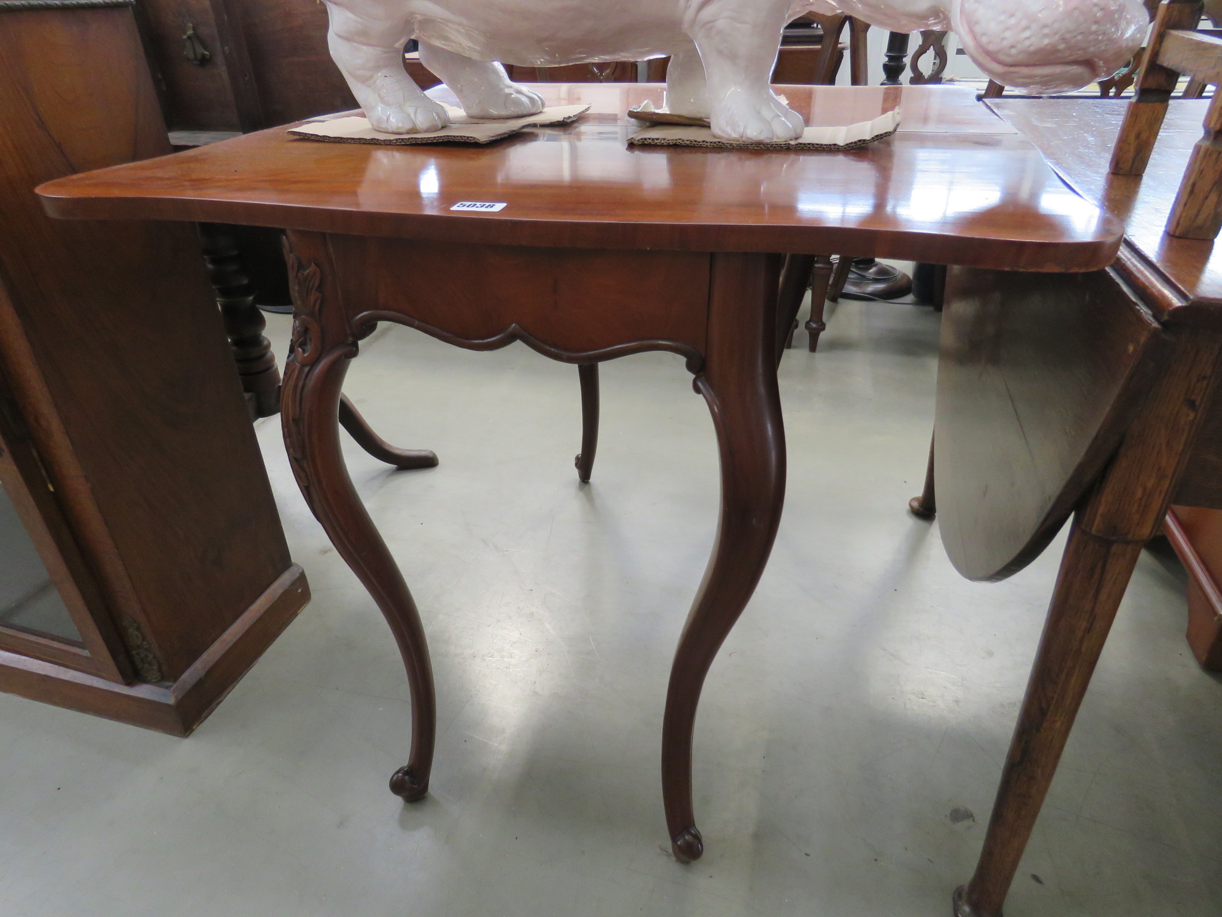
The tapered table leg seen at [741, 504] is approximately 6.5cm in width.
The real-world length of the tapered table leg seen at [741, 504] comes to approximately 66.0cm.
